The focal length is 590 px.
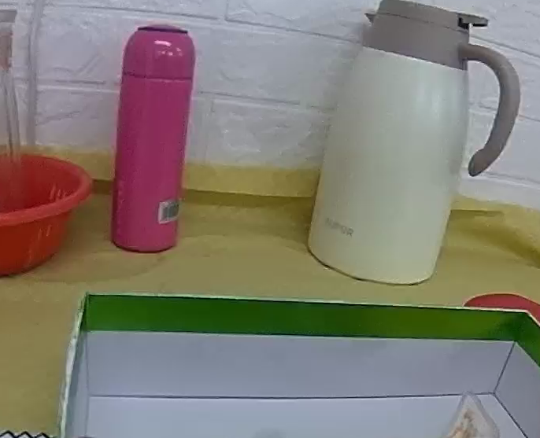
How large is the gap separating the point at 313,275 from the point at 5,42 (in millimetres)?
348

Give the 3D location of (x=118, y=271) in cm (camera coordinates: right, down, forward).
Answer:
(-13.1, 4.3, 49.3)

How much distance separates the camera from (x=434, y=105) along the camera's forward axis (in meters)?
0.51

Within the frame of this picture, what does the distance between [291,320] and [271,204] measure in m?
0.31

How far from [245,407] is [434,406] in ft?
0.42

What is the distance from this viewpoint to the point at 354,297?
1.724 feet

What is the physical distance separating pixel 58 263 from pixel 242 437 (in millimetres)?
256

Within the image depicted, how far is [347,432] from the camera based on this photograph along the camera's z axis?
332mm

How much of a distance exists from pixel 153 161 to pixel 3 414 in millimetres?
273

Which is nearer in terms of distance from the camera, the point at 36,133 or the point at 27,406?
the point at 27,406

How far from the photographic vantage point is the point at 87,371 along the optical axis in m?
0.32

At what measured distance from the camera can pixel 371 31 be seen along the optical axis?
20.84 inches

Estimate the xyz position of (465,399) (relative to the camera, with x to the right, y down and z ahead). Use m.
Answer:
(0.135, 0.122, 0.374)

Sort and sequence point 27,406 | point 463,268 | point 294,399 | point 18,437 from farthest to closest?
point 463,268, point 294,399, point 27,406, point 18,437

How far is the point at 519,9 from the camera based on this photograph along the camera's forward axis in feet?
1.99

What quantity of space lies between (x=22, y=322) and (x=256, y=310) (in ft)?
0.60

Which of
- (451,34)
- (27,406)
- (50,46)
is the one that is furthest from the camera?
(50,46)

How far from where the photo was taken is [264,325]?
0.33m

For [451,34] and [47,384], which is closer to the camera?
[47,384]

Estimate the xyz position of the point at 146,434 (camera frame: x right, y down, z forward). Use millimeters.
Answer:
(-70, 118, 305)

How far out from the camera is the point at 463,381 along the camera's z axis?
14.79 inches

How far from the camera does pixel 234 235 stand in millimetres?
597

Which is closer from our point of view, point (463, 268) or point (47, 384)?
point (47, 384)
